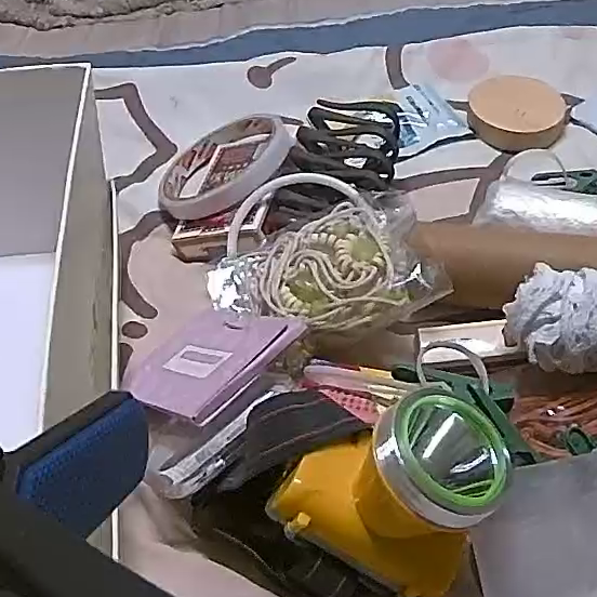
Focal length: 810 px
If the photo were cut along a vertical line running between the wooden disc seen at (519,115) and the yellow headlamp seen at (406,488), which piece would hold the wooden disc seen at (519,115), the right or left one?
Options: left | right
=> right
Rotate the picture so its left edge becomes the top. Is the yellow headlamp seen at (406,488) now above or below the wooden disc seen at (519,115)?
Options: below | above
=> above
If an editor dragged the two together until they overlapped, respecting occlusion by depth, which of the yellow headlamp seen at (406,488) or the wooden disc seen at (519,115) would stay fully visible?
Options: the yellow headlamp | the wooden disc
=> the yellow headlamp
